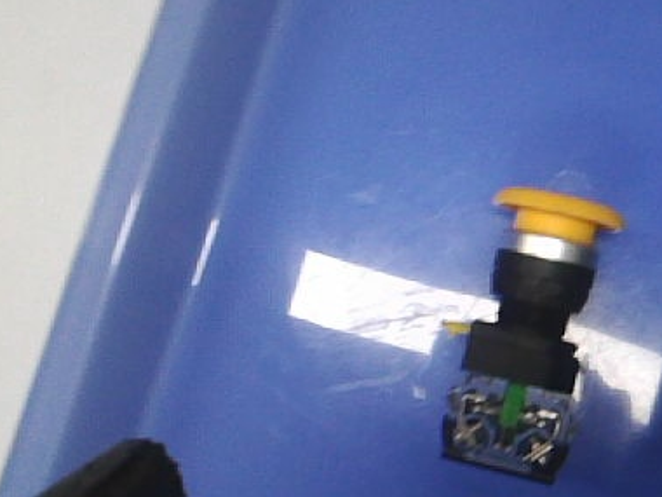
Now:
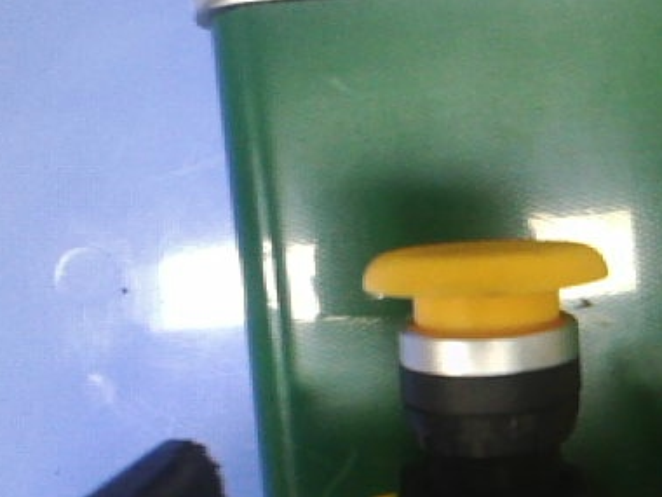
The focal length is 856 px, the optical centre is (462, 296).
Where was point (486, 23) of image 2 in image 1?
out of view
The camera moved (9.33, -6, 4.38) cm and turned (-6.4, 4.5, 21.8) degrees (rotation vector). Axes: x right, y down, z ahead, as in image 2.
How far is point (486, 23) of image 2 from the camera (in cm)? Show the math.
Same point in image 1: out of view, so can't triangulate
Depth ≈ 14.4 cm
